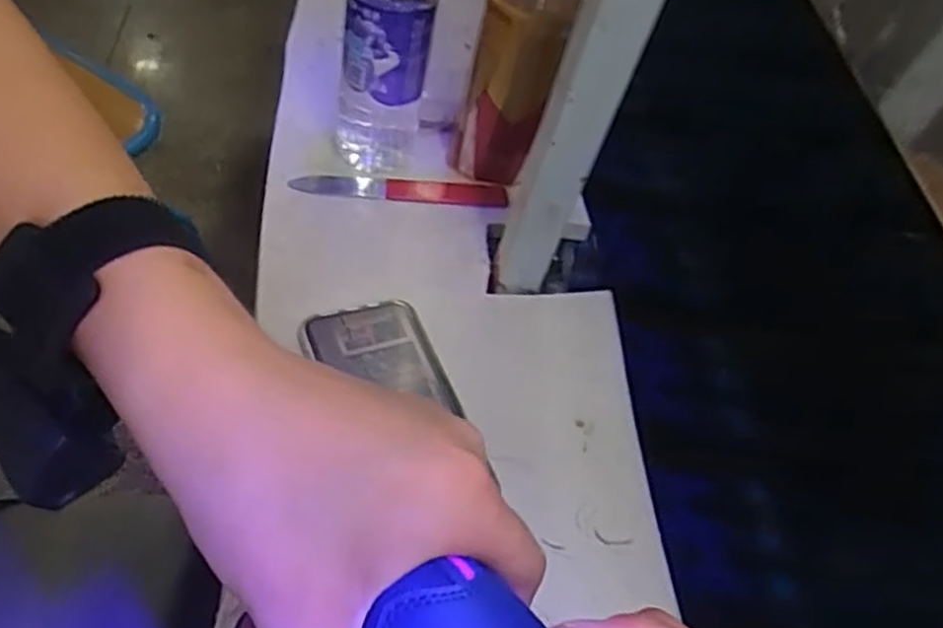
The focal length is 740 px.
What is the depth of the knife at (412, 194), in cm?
58.0
